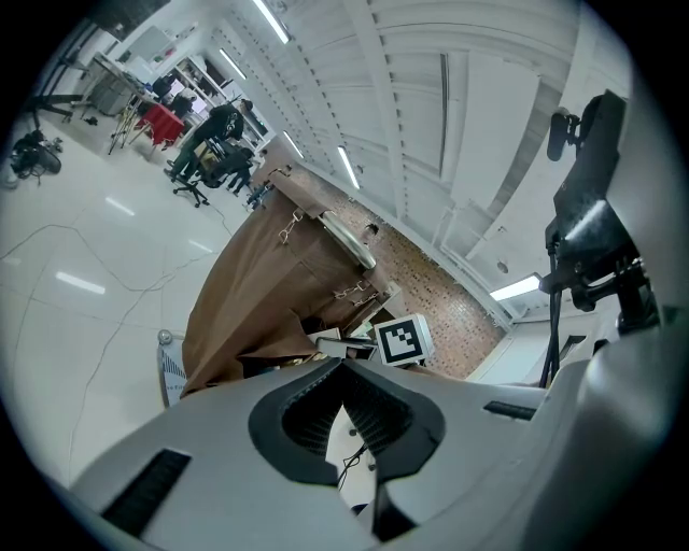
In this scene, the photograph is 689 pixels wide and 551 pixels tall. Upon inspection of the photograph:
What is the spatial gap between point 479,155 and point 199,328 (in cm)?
236.4

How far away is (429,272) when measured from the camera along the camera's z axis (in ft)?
10.461

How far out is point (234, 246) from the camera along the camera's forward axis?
15.21 inches

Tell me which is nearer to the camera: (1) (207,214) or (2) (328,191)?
(1) (207,214)

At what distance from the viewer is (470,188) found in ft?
4.916

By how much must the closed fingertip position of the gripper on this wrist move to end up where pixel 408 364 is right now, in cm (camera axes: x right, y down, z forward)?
(9.3, 9.2, 11.9)

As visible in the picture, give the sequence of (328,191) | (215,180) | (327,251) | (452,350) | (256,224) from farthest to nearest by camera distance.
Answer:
(328,191), (452,350), (215,180), (256,224), (327,251)

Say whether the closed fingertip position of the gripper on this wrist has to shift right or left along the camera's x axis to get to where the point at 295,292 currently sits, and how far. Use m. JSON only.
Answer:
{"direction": "left", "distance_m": 0.092}

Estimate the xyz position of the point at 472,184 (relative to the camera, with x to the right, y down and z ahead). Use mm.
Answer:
(1451, -1016, 1444)

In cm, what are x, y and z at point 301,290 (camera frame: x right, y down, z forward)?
(-7.3, 2.9, 26.8)

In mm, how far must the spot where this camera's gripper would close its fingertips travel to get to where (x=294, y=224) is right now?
220

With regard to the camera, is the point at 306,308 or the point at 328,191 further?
the point at 328,191

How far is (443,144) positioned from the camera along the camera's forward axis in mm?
1537

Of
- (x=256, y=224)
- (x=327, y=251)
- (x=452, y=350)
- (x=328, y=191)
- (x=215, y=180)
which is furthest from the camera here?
(x=328, y=191)

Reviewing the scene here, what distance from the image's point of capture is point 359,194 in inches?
154.88

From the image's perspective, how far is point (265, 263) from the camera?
281 millimetres

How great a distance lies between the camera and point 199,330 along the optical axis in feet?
1.384

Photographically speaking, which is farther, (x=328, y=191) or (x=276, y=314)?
(x=328, y=191)

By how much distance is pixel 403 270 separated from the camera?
3347 mm

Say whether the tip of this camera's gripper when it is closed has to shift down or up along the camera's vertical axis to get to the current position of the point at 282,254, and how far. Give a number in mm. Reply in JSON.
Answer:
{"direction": "up", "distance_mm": 85}

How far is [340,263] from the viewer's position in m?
0.266

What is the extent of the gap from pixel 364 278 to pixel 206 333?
52.0 centimetres

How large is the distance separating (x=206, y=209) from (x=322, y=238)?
251.8 centimetres

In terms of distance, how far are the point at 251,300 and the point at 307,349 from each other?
15.4 cm

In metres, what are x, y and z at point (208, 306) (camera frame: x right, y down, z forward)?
(-0.420, 0.102, 0.408)

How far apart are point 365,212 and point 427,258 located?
1833mm

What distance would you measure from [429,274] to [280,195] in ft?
11.272
